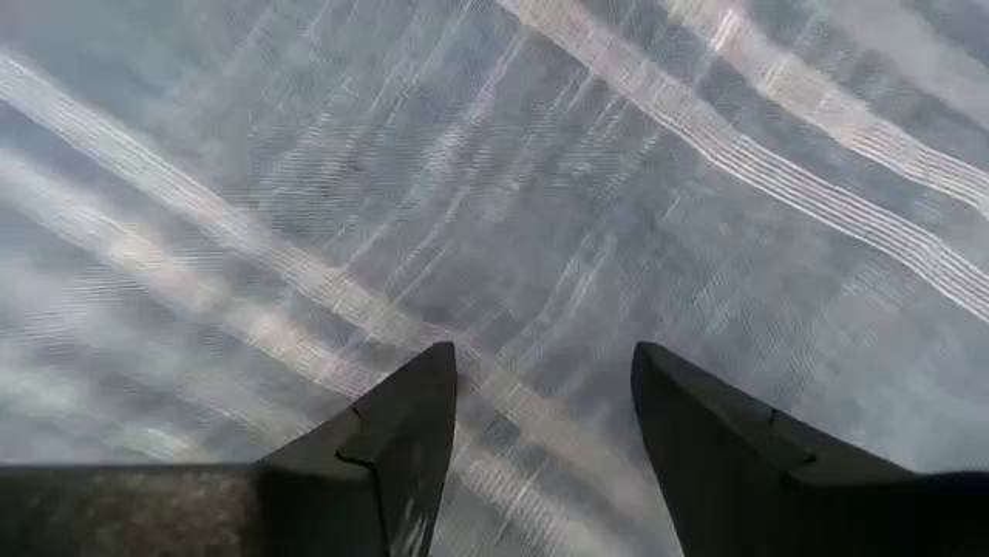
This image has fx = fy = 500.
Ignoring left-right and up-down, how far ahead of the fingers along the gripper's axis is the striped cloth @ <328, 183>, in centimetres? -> 2.3 centimetres.
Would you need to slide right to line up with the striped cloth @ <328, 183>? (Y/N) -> N.
